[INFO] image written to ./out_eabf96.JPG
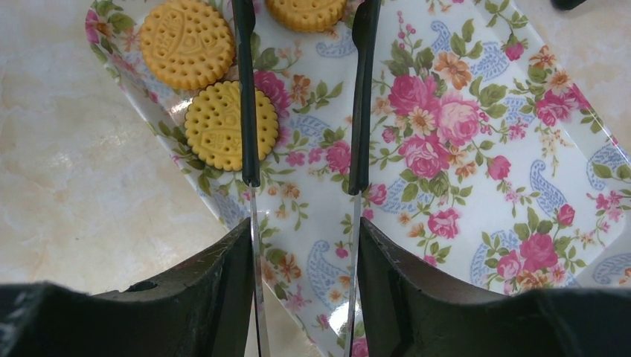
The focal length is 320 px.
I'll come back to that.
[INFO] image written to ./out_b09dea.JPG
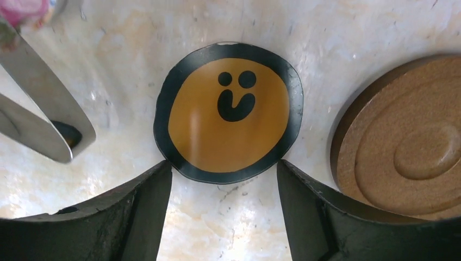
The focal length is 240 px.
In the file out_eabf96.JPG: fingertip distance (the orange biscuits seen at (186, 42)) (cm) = 11
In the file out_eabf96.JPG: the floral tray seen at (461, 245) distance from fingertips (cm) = 10
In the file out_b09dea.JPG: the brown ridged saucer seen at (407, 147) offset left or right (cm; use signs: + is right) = 11
